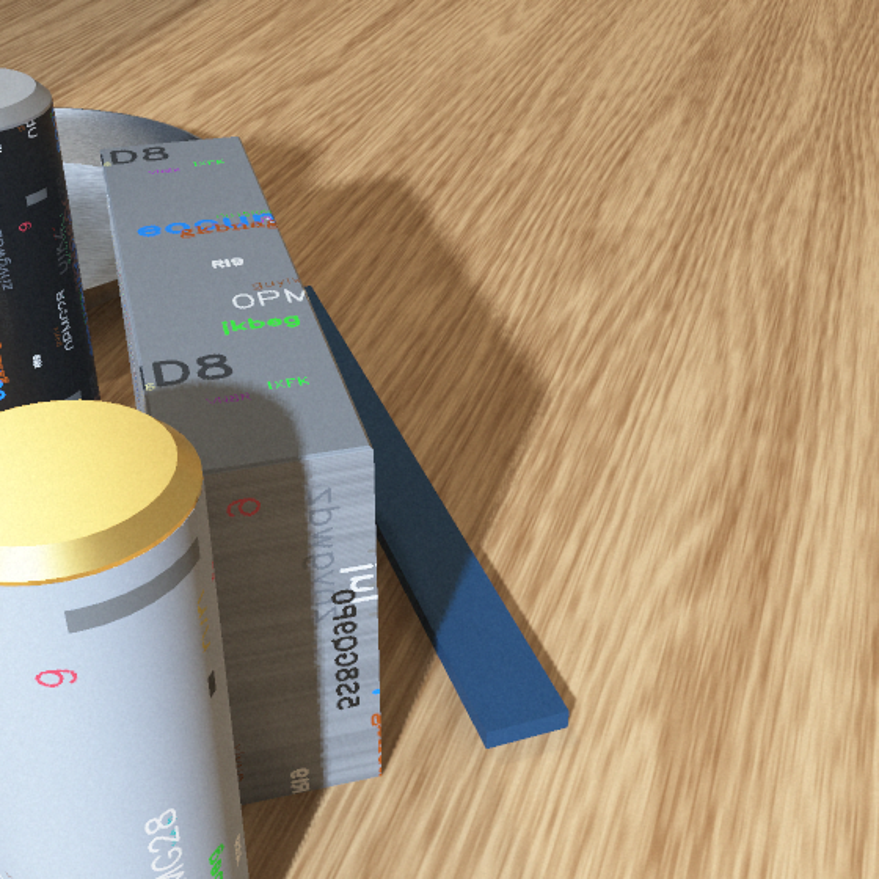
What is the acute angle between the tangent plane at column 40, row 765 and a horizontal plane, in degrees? Roughly 90°
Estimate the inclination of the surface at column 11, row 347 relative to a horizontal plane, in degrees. Roughly 90°
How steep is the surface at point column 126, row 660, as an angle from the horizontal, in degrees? Roughly 90°
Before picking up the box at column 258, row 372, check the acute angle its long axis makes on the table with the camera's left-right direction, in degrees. Roughly 74°
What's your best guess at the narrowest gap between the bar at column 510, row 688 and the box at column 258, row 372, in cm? Roughly 1.6 centimeters
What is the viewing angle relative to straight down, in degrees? Roughly 56°
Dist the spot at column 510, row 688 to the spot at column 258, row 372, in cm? Roughly 11.8 centimeters
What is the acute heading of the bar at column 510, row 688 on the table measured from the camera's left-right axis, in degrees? Roughly 70°
